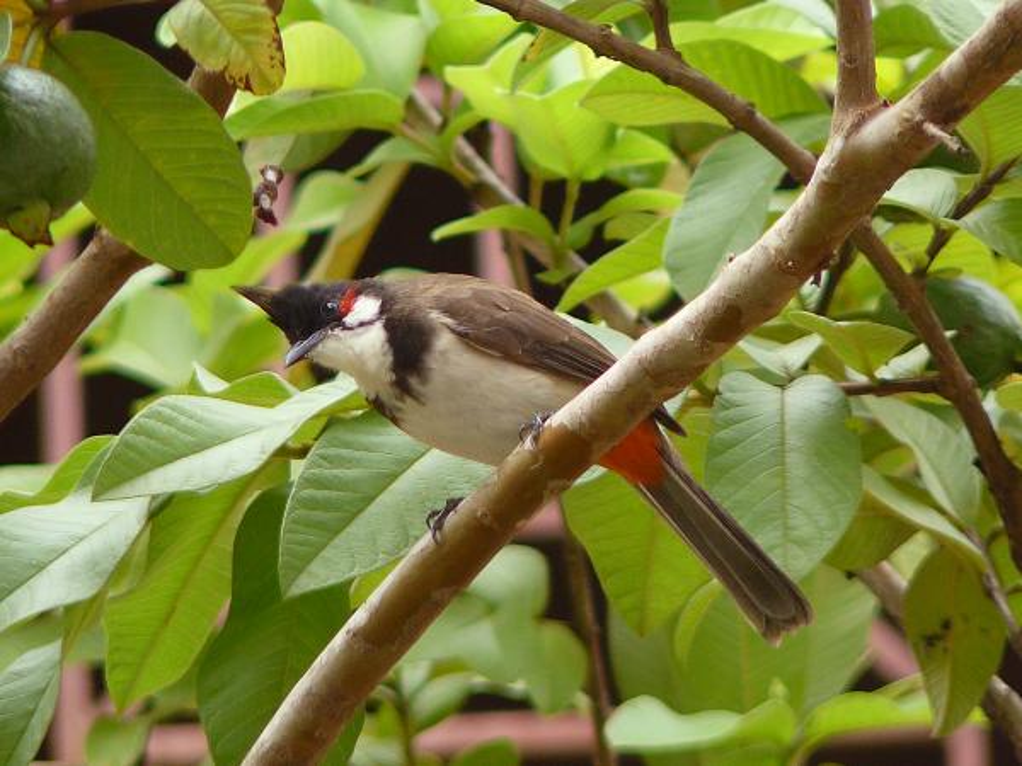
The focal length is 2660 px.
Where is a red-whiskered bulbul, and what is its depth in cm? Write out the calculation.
Location: (503, 387)
Edges: (242, 290), (809, 611)
Size in the image = sqrt((809 - 242)^2 + (611 - 290)^2) = 652 px
True size ≈ 20.9 cm
Depth = focal length * true size / size in the image = 2660 * 20.9 / 652 = 85.3 cm
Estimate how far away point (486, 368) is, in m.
0.86
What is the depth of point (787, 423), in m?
0.74
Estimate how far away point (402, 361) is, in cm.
85.0
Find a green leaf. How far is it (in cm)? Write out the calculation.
Location: (206, 441)
Edges: (97, 479), (353, 394)
Size in the image = sqrt((353 - 97)^2 + (479 - 394)^2) = 270 px
True size ≈ 7.3 cm
Depth = focal length * true size / size in the image = 2660 * 7.3 / 270 = 71.9 cm
